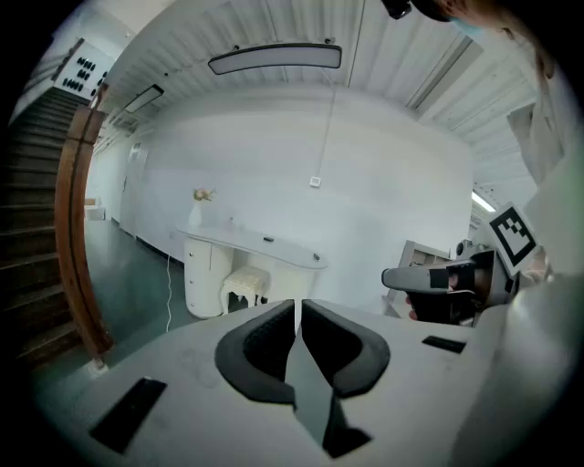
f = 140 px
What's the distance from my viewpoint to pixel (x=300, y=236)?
Approximately 125 centimetres

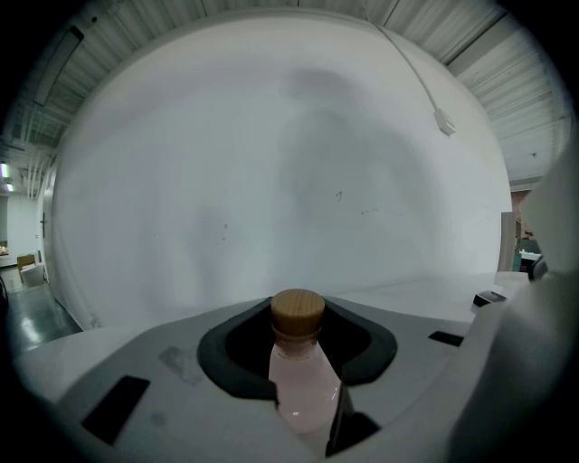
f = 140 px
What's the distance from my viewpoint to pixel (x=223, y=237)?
Approximately 26 centimetres

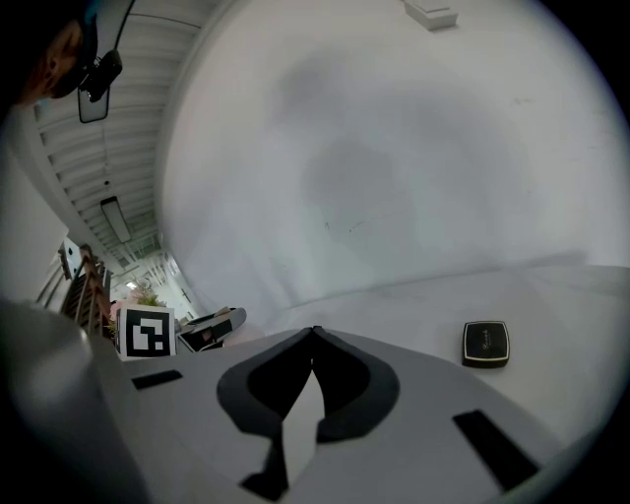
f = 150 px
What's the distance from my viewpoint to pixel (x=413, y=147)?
Approximately 22 centimetres

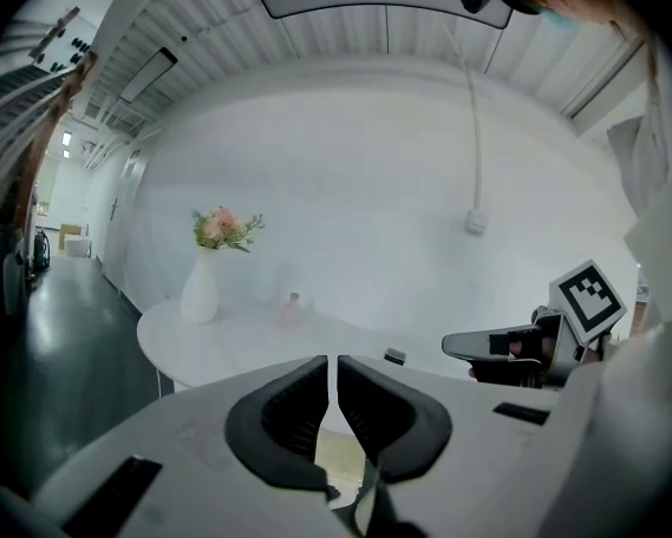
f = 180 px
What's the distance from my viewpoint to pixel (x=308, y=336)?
Approximately 53 centimetres

